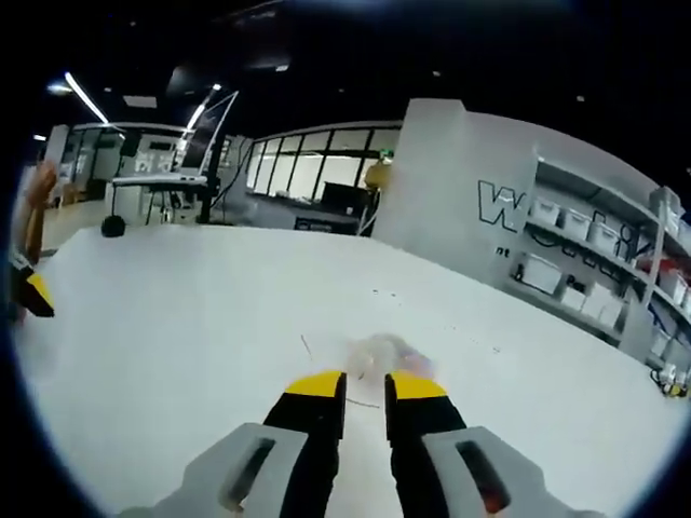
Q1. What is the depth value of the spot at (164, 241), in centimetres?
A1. roughly 33.3 centimetres

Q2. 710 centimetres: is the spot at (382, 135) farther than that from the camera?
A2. no

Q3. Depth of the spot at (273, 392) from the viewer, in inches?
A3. roughly 5.6 inches

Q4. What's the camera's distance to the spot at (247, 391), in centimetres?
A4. roughly 13.4 centimetres

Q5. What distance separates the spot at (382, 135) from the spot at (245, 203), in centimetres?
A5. roughly 259.6 centimetres

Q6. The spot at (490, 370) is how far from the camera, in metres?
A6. roughly 0.237 metres

